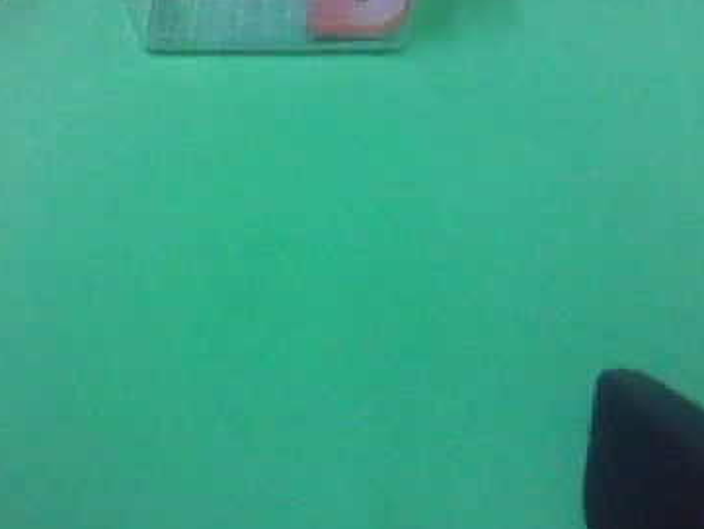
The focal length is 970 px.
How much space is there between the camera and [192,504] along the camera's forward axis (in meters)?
0.33

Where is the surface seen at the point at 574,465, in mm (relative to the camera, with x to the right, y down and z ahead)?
(72, 65, 336)

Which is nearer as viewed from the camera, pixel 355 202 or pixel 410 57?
pixel 355 202

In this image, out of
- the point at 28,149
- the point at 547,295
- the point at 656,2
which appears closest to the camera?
the point at 547,295

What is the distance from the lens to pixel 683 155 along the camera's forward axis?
0.40 meters

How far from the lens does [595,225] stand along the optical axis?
1.255 ft

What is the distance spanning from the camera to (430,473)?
334mm

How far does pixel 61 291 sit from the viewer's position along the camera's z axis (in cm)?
36.6

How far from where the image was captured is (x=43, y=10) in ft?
1.44

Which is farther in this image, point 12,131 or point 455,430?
point 12,131

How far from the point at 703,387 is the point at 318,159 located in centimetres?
16.2

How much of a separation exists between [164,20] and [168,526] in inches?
8.26

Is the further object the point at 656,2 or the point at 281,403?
the point at 656,2

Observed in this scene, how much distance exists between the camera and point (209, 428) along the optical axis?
1.116 feet

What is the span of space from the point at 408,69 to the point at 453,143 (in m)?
0.04

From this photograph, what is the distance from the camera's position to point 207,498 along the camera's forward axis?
0.33m

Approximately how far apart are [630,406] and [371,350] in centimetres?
24.3

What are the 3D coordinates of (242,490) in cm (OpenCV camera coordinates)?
(-3.7, 7.5, 33.0)

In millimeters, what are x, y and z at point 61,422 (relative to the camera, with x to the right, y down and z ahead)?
(-102, 56, 341)

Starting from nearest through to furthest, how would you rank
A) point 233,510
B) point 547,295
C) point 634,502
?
point 634,502, point 233,510, point 547,295

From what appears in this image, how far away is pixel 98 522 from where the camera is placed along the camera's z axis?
0.32 meters

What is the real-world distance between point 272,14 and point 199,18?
1.25 inches

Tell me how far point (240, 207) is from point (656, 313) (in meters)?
0.16
